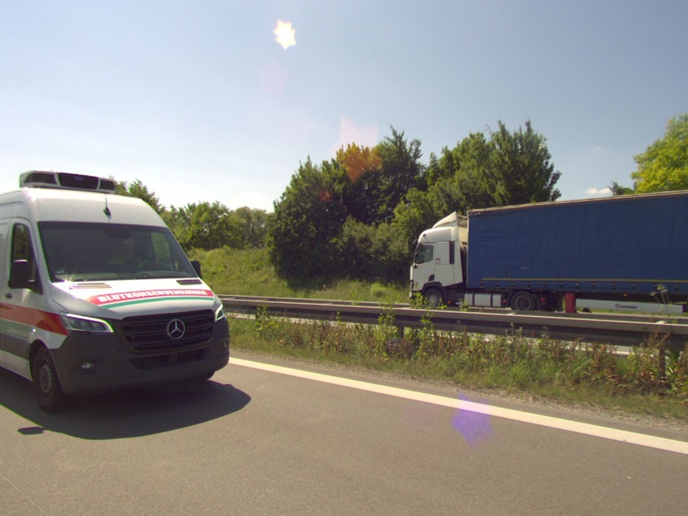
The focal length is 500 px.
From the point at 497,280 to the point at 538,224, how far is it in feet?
8.26

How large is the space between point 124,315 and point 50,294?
1038 millimetres

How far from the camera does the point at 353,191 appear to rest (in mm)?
49591

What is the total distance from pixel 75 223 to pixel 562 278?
48.9ft

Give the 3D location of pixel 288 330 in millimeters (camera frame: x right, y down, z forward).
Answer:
(-1041, 1310, 9415)

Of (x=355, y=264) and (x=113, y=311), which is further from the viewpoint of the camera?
(x=355, y=264)

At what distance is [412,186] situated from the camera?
43.2 meters

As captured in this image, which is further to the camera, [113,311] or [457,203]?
[457,203]

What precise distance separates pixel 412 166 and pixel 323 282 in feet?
41.9

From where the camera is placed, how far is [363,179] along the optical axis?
46713mm

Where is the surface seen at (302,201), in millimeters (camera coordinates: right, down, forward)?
(-3637, -4846, 44123)

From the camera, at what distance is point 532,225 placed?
18.0 meters

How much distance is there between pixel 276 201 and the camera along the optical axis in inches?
1846

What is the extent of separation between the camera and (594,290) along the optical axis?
54.3ft

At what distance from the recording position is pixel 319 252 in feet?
139

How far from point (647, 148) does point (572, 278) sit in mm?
22770

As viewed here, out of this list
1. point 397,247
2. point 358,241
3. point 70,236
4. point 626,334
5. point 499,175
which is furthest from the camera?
point 358,241

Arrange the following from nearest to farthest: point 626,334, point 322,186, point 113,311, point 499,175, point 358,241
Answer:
point 626,334 → point 113,311 → point 499,175 → point 358,241 → point 322,186

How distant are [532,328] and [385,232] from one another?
32.7 meters

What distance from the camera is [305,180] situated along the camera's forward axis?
146 feet

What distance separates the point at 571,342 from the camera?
21.7ft

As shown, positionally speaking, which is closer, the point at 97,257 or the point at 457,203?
the point at 97,257

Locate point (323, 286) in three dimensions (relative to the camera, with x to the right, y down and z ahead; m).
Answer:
(-1.60, 2.21, 39.95)
